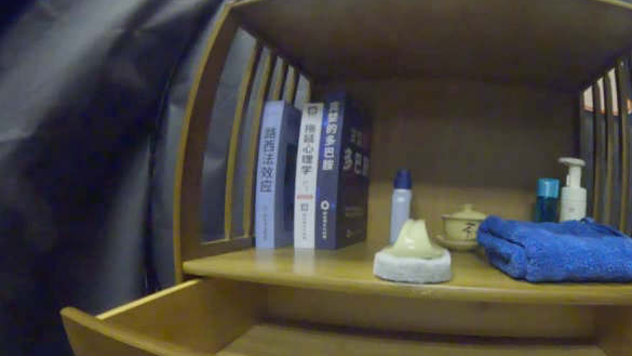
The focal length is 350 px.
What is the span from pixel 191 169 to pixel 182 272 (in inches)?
5.06

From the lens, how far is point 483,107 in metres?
0.619

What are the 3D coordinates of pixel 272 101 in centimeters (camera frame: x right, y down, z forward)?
(-7.6, -14.0, 55.5)

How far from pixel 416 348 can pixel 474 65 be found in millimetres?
533

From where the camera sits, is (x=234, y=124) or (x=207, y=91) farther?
(x=234, y=124)

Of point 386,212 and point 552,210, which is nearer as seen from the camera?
point 552,210

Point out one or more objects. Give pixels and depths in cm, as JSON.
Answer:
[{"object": "blue cap", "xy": [404, 181], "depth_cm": 55.8}, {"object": "countertop", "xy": [298, 268], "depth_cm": 36.1}, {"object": "folded blue towel", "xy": [566, 249], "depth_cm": 26.1}, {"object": "blue container", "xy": [548, 199], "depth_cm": 47.7}, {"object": "lidded ceramic cup", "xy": [465, 225], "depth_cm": 48.4}]

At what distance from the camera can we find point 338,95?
1.792ft

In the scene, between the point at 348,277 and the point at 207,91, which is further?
the point at 207,91

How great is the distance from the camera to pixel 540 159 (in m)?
0.565

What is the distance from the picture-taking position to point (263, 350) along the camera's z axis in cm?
38.2

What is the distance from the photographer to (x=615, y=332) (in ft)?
0.863

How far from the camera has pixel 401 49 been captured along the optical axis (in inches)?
21.60

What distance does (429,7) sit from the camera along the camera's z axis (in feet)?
1.341

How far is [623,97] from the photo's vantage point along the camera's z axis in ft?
1.170

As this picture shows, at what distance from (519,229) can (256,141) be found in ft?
1.289

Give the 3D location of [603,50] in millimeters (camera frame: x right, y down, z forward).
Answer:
(381, -258, 374)

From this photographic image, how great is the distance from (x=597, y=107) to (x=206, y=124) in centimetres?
58.6
